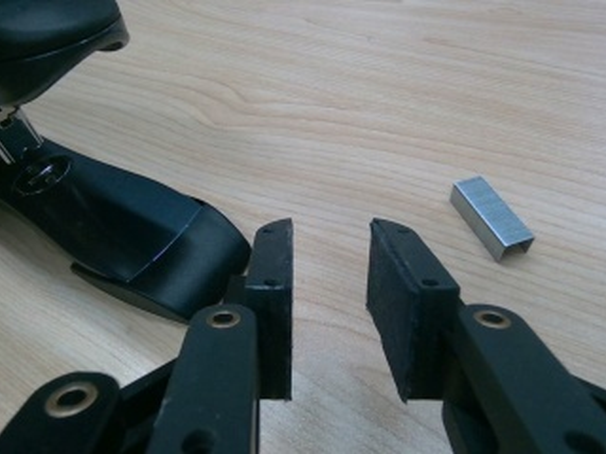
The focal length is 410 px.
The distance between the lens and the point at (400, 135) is 20.9 cm.
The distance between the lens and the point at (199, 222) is 16.1 cm.
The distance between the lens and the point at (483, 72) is 24.1 cm.
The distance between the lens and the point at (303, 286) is 15.6 cm.
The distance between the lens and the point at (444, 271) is 7.7 cm.
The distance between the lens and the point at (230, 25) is 31.4 cm.
